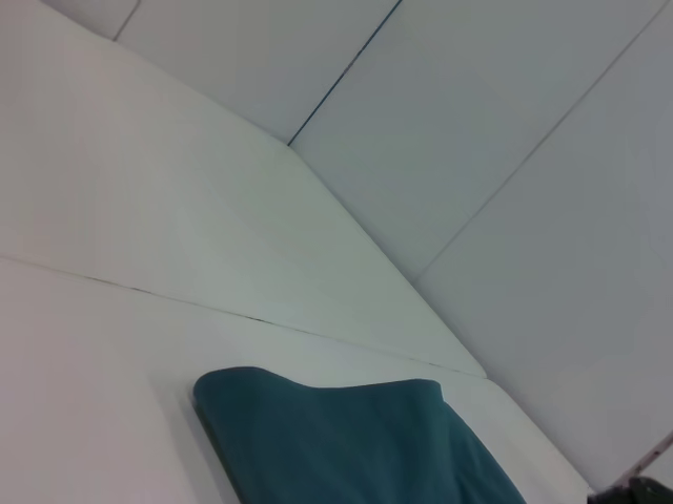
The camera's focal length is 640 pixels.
Say the depth of the point at 562,315. Measure in millimetres. Just the number.
Answer:
852
From where this photo was taken, how far away is the point at 413,143 in millimetres? Just the number.
Answer:
1055
Estimate depth: the point at 285,231. Measure in millimetres. Just the number.
Answer:
752
What distance is there between the point at 413,143 and the point at 285,231 in millimetres? Just the number.
Answer:
391
How far from the camera would you say the point at 492,169 is in millimetres? Just the number.
Answer:
962
Depth reading at the point at 89,81 in millimetres? Just the number.
Answer:
691
